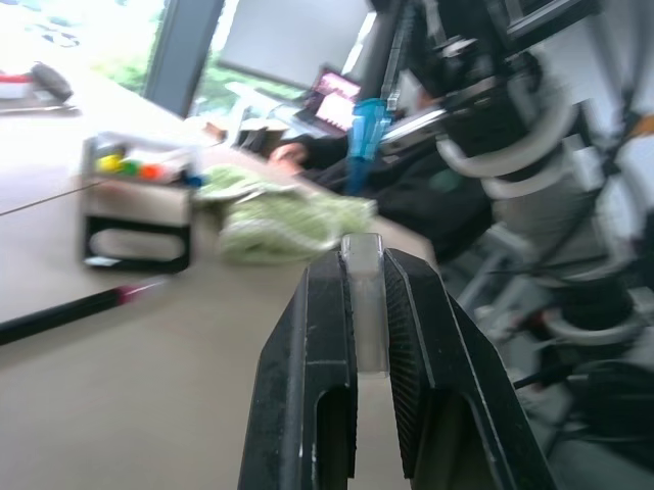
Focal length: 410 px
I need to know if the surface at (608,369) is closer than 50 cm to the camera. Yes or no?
Yes
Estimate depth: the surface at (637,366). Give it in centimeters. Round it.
29
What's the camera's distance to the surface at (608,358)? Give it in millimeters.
297
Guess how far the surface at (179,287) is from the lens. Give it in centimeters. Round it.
30
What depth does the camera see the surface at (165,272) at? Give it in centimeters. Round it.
31
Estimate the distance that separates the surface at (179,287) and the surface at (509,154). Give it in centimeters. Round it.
24
